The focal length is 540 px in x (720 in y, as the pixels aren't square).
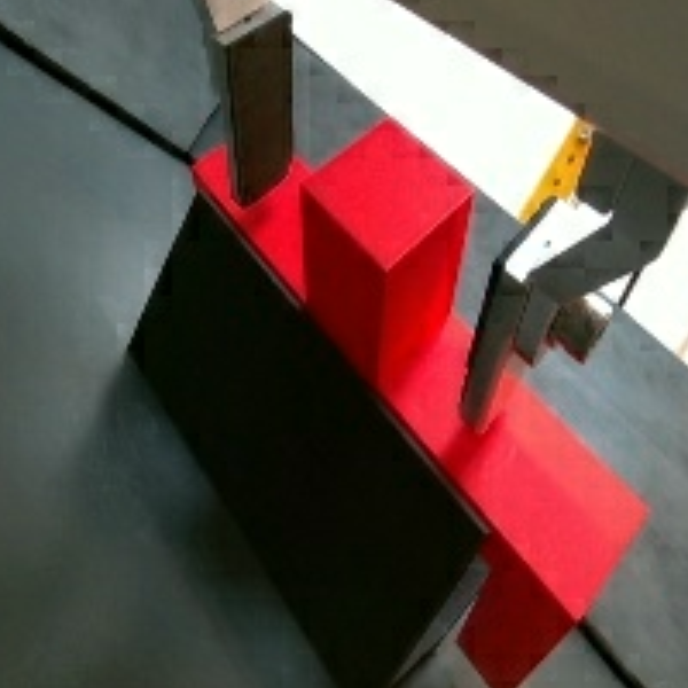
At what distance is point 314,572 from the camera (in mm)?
141

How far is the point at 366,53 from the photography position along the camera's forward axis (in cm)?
85.6

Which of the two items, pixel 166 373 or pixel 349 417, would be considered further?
pixel 166 373

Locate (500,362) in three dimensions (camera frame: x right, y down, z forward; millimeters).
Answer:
(33, 3, 115)

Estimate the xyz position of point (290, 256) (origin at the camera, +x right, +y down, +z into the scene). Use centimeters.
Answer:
(-1.6, -2.0, 16.5)

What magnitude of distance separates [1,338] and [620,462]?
1.206ft

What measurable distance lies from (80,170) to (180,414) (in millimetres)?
172

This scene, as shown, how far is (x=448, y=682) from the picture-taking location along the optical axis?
0.17 metres

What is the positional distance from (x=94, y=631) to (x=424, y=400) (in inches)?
3.39

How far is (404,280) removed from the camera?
0.411ft

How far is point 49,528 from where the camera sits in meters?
0.11

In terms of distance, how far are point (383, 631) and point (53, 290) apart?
0.442 feet

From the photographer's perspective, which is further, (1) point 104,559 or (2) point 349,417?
(2) point 349,417

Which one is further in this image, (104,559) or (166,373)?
(166,373)

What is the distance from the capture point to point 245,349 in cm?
15.9

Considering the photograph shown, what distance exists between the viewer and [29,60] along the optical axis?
379 millimetres

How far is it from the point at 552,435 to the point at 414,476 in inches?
1.46

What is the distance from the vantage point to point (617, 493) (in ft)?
0.43

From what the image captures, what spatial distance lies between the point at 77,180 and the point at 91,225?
0.146 feet

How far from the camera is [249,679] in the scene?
0.378ft

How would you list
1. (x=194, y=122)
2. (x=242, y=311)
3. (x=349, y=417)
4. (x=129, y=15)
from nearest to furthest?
(x=349, y=417), (x=242, y=311), (x=129, y=15), (x=194, y=122)

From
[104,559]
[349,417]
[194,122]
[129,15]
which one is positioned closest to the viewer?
[104,559]

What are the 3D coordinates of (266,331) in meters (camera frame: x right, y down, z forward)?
(-0.022, -0.002, 0.156)
